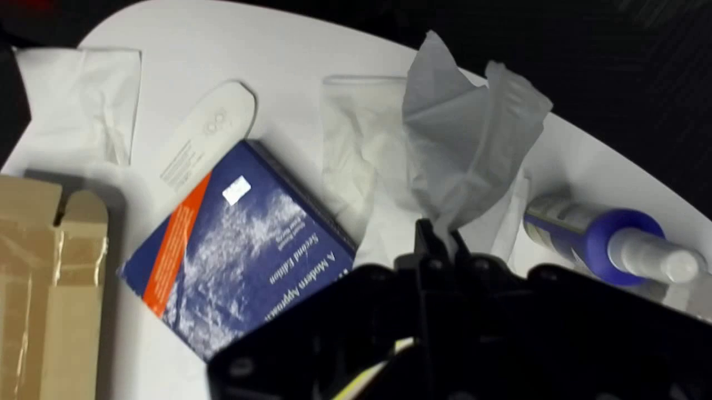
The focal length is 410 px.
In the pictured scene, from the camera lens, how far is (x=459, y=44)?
1116mm

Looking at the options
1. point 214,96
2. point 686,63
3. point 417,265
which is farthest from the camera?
point 686,63

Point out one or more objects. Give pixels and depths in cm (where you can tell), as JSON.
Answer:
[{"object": "tissue", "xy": [459, 133]}, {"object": "blue book", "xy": [245, 250], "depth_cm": 38.7}, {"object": "purple spray bottle", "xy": [601, 239], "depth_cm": 26.5}]

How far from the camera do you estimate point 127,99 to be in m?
0.43

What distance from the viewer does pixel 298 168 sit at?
0.42m

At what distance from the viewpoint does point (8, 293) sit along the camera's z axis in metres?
0.40

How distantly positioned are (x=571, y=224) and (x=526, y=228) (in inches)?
3.93

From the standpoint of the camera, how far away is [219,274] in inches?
15.32

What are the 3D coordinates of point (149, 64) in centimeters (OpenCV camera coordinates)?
(-21.9, -14.3, 42.5)

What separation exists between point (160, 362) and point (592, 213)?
0.45 meters

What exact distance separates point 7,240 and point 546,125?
53.4 cm

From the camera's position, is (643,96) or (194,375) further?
(643,96)

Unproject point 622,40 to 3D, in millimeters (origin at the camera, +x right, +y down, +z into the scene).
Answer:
(691, -421, 1073)

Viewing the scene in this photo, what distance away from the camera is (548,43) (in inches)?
42.92

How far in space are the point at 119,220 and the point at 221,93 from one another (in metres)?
0.18

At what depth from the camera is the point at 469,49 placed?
1.11 m

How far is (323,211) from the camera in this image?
0.41m

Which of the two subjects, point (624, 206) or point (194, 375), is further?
point (194, 375)
